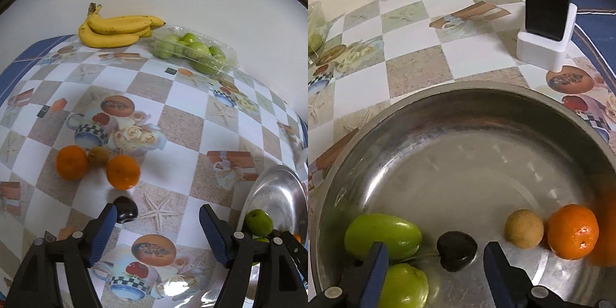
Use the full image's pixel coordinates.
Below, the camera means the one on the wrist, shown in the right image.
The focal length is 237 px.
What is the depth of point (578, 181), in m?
0.151
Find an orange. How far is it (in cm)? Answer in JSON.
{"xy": [572, 231], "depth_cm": 12.3}
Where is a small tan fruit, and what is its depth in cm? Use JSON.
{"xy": [524, 229], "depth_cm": 13.8}
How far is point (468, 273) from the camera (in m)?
0.159
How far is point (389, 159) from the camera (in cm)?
19.0
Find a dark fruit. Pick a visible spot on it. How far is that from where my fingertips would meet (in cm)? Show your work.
Where the fingertips would meet: pixel (436, 252), depth ≈ 12.9 cm
Dark fruit: pixel (456, 250), depth ≈ 14.5 cm
Ahead = object depth − fingertip depth = 14.5 − 12.9 = 1.6 cm
Right of the fingertips ≈ 1.3 cm
Down from the fingertips ≈ 0.3 cm
Straight-line distance = √(ahead² + right² + down²) = √(1.6² + 1.3² + 0.3²) = 2.1 cm
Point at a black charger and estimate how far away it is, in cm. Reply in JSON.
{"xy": [549, 5], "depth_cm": 13.3}
